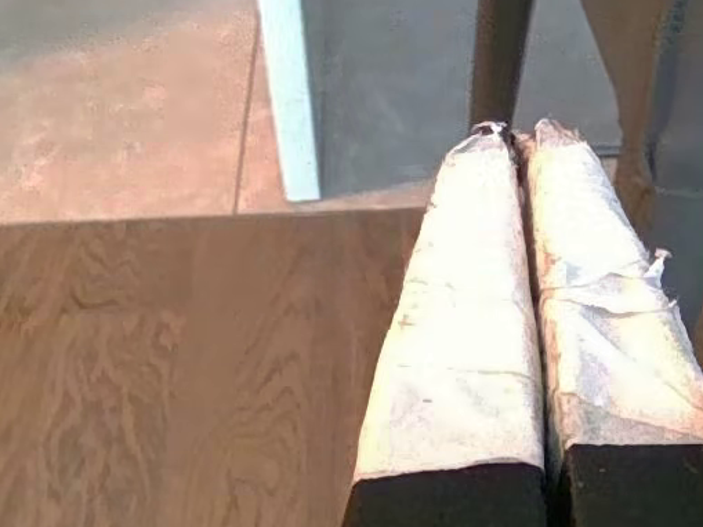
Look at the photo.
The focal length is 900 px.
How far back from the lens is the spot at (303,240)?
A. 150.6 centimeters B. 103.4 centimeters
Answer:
B
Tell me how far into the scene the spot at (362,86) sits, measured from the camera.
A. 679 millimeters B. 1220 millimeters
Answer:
B
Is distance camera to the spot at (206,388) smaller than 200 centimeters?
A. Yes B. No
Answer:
A
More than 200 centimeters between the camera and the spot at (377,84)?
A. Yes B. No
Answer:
B
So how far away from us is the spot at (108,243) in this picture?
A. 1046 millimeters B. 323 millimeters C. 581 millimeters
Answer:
A
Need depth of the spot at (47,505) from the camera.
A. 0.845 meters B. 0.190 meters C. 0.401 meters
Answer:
A
